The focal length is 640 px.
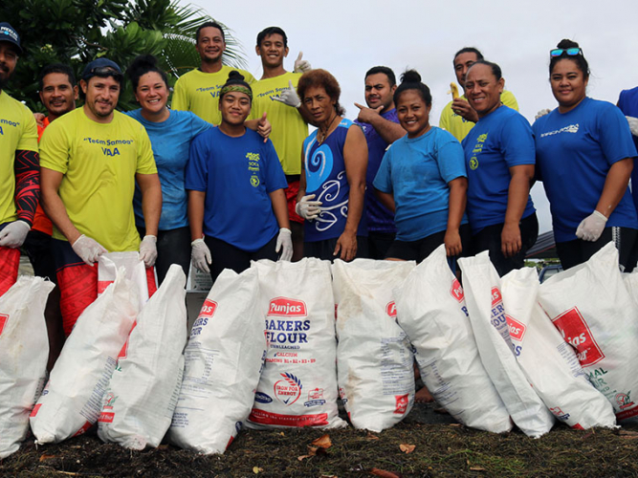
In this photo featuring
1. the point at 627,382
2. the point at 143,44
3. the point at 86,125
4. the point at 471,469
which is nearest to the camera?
the point at 471,469

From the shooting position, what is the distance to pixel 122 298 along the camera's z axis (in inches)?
120

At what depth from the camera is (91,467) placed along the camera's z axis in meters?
2.51

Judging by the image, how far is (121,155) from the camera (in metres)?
3.50

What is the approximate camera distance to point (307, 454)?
2646 mm

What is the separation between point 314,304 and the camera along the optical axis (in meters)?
3.13

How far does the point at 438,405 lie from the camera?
3598 millimetres

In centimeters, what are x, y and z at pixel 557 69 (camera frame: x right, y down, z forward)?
(135, -96, 368)

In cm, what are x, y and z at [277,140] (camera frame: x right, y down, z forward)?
(-29, -70, 458)

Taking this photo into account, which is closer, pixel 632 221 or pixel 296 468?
pixel 296 468

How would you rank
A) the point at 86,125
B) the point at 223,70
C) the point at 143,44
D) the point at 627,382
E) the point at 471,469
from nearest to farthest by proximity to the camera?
the point at 471,469, the point at 627,382, the point at 86,125, the point at 223,70, the point at 143,44

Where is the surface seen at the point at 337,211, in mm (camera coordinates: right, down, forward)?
(112, -169, 4001)

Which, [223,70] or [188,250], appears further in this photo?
[223,70]

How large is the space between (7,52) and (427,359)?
2.65 m

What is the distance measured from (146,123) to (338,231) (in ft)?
4.45

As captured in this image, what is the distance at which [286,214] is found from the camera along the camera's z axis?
4.02 meters

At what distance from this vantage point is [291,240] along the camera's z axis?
4216mm

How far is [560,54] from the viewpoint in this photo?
12.3 feet

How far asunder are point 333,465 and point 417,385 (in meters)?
1.68

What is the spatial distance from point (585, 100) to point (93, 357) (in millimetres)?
2956

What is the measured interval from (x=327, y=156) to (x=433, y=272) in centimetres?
129

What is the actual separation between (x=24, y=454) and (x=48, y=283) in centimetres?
75

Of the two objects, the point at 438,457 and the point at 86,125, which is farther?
the point at 86,125
